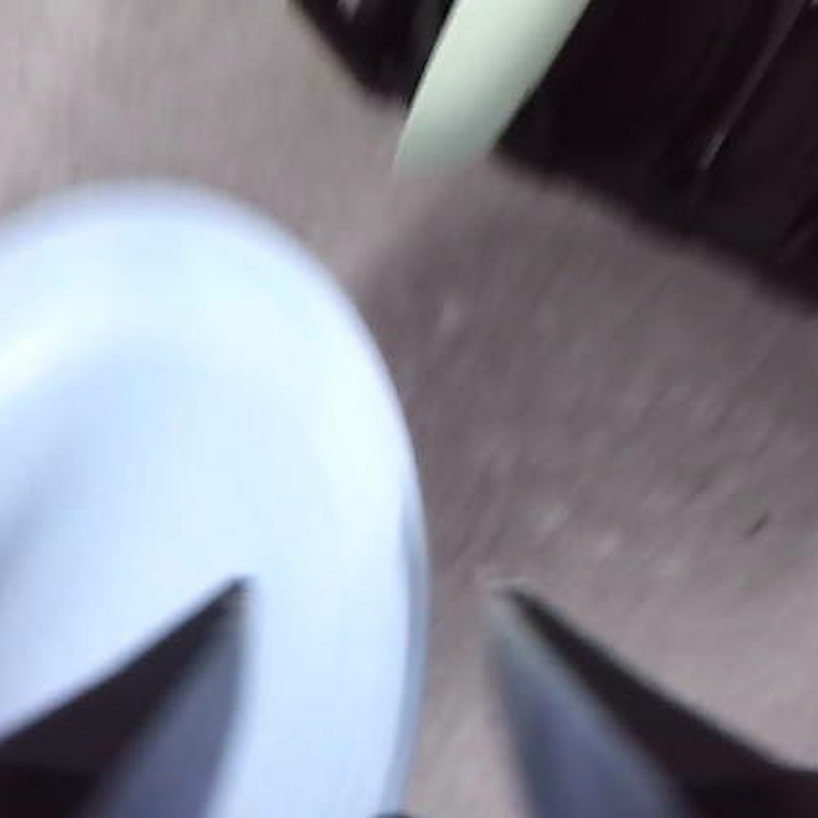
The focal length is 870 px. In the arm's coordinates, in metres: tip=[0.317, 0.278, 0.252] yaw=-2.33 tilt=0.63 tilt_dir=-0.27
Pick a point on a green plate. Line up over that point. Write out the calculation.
Green plate: pixel (492, 56)
Where the gripper would land: (561, 589)
Error right in the image ~ 0.003 m
Error up in the image ~ 0.138 m
Image right, in the arm's axes = (cos(yaw), sin(yaw)) = (cos(-2.33), sin(-2.33)) = (-0.688, -0.725)
Image up, in the arm's axes = (-sin(yaw), cos(yaw)) = (0.725, -0.688)
Move = error right * image right + error up * image up = 0.003 * (-0.688, -0.725) + 0.138 * (0.725, -0.688) = (0.098, -0.097) m
New position = tip + move = (0.317, 0.278) + (0.098, -0.097) = (0.415, 0.181) m
Distance to move = sqrt(0.098**2 + (-0.097)**2) = 0.138 m
Lined up before the move (within 0.02 m)? 0.138 >= 0.02, so no
